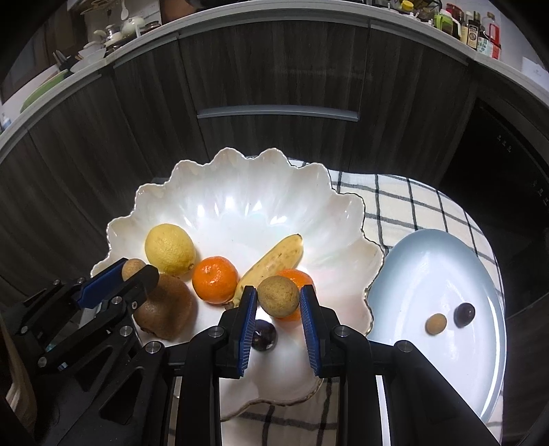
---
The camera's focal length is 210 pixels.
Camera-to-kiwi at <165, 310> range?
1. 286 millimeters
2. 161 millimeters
2.

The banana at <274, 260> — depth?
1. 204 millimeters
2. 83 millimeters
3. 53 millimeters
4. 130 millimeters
1.

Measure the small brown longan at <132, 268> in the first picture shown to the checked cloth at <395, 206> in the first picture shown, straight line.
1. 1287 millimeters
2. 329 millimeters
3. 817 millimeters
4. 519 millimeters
2.

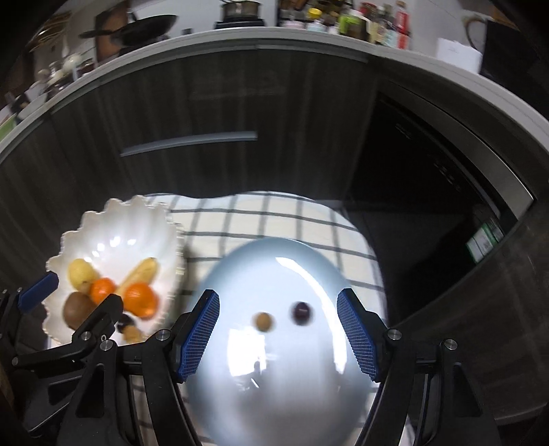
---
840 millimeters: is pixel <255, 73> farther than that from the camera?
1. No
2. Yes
1.

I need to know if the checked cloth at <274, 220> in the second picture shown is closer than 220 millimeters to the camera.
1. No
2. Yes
1.

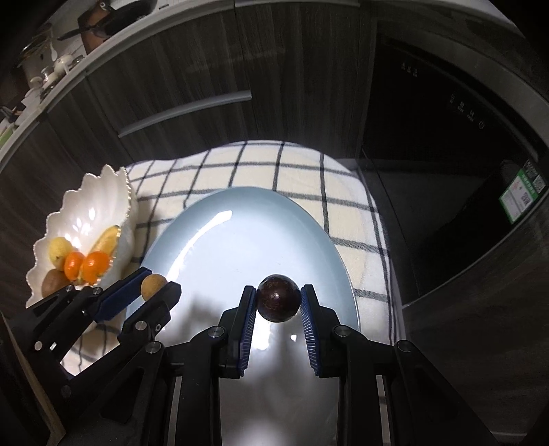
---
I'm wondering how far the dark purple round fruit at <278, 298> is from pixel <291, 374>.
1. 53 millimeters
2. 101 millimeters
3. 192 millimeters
2.

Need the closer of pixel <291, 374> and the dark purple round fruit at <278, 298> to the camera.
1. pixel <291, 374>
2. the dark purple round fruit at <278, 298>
2.

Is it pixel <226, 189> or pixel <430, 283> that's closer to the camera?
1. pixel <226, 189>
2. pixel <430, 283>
1.

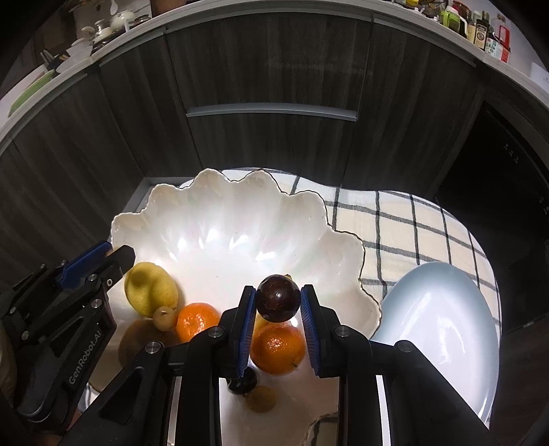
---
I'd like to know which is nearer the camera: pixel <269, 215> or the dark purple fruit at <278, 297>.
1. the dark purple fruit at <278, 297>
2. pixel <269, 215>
1.

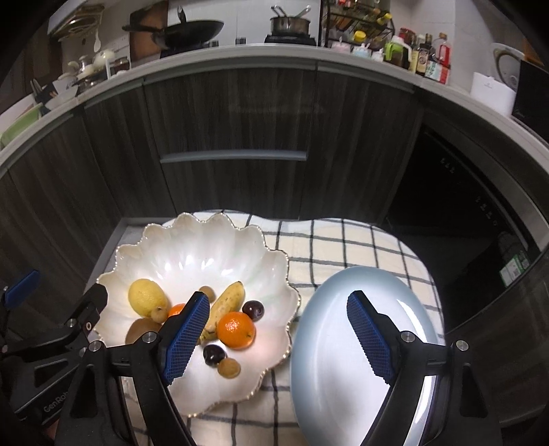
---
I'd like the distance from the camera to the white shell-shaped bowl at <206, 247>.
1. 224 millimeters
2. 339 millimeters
2.

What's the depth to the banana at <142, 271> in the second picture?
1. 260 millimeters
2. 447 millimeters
1.

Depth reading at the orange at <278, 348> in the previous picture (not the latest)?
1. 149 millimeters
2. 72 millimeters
1.

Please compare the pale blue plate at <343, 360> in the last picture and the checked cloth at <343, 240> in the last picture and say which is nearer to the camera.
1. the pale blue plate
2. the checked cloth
1.

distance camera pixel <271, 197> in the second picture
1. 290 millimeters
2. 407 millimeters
2.

